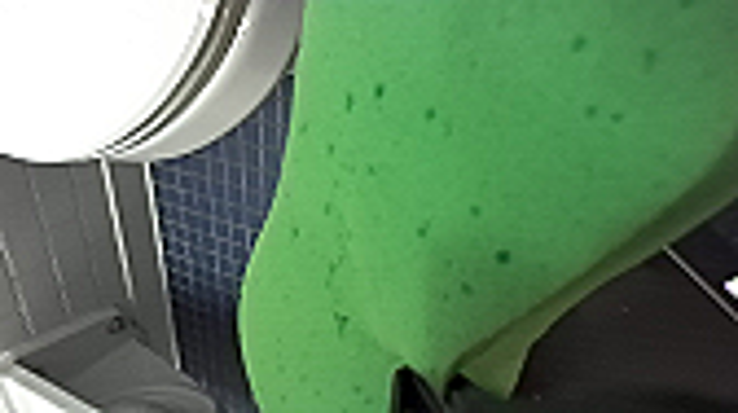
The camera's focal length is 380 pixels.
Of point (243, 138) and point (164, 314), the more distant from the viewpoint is point (164, 314).
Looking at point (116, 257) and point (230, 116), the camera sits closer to point (230, 116).
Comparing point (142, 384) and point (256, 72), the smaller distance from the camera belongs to point (256, 72).
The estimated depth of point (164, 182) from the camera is 100.0 cm.
